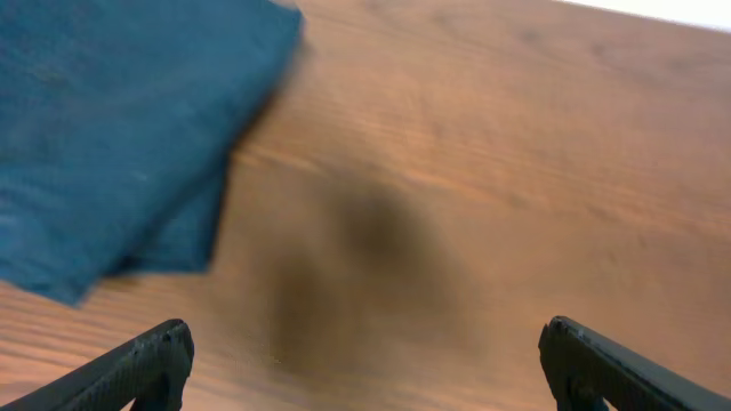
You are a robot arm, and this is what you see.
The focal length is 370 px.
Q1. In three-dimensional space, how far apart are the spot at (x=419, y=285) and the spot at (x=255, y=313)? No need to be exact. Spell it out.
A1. twelve centimetres

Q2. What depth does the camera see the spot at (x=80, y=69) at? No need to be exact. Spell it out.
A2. twenty-seven centimetres

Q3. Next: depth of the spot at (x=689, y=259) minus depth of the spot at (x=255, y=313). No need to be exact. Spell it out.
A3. seven centimetres

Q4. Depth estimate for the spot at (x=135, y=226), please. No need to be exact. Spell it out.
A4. twenty-two centimetres

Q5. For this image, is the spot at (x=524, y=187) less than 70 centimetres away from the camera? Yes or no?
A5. yes

